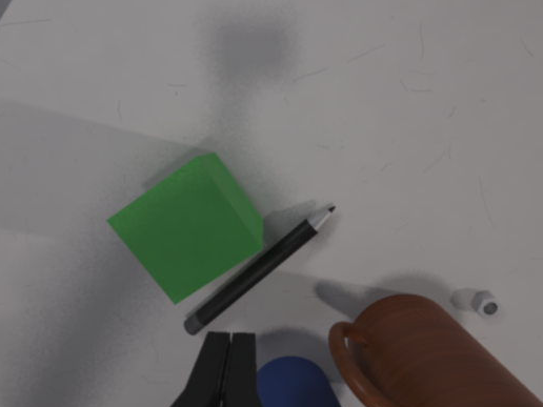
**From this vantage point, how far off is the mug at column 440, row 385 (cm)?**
15.0cm

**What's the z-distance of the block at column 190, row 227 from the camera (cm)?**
15.4cm

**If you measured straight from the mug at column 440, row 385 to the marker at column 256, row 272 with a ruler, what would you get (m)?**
0.118m

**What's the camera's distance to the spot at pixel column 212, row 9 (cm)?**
18.6cm

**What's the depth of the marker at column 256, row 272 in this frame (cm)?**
20.9cm

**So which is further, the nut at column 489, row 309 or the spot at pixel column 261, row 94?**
The nut at column 489, row 309

